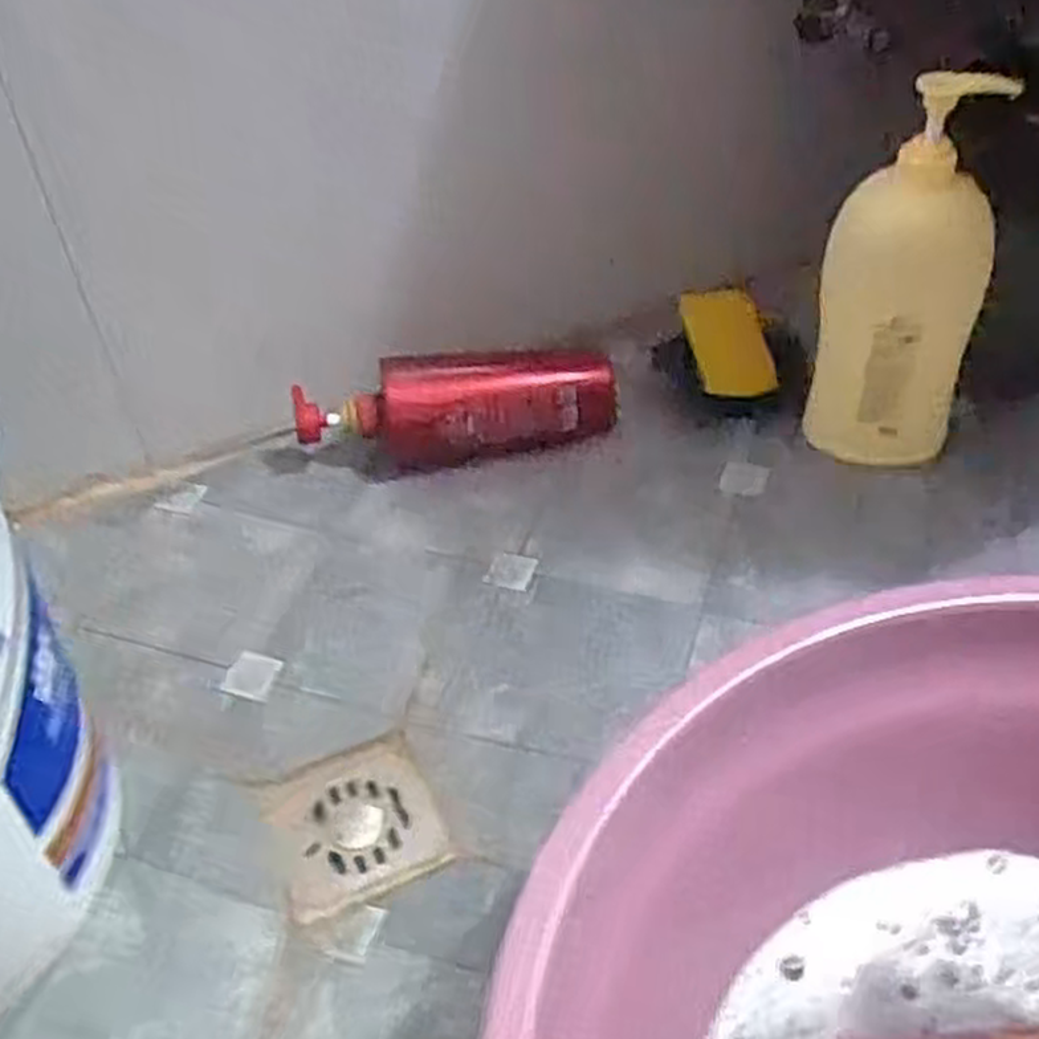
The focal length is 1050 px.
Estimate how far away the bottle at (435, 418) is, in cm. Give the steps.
Opposite edges: (293, 418), (618, 397)
Actual size: about 26.1 cm
Apparent size = sqrt((618 - 293)^2 + (418 - 397)^2) = 326 px
Distance = focal length * actual size / apparent size = 1050 * 26.1 / 326 = 84.1 cm
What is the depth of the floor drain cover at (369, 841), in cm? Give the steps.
Opposite edges: (282, 861), (433, 794)
Actual size: about 10.0 cm
Apparent size = sqrt((433 - 282)^2 + (861 - 794)^2) = 165 px
Distance = focal length * actual size / apparent size = 1050 * 10.0 / 165 = 63.6 cm
